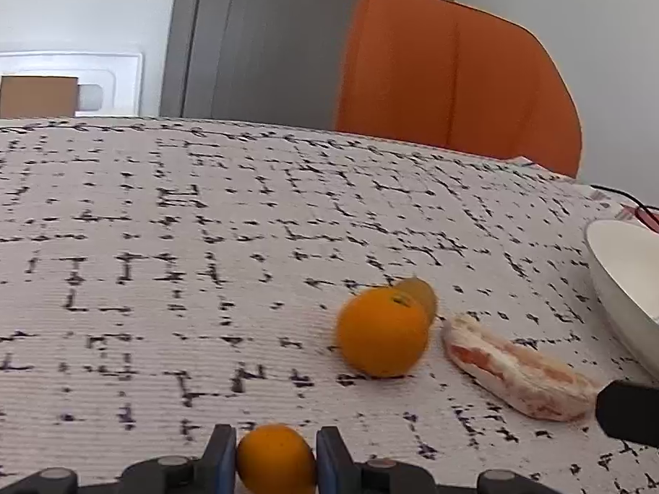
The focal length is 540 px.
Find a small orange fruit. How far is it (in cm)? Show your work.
Position in the image: (383, 326)
Opposite edges: (341, 310), (423, 352)
Span in pixels = √((423 - 341)² + (352 - 310)²) = 92 px
Real span ≈ 3.8 cm
Distance from the camera = focal length · real span / span in pixels = 540 · 3.8 / 92 = 22.3 cm
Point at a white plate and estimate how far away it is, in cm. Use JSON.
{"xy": [639, 268], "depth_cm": 34.7}
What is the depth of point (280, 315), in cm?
23.8
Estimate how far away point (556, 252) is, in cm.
36.6
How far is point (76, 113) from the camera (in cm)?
147.0
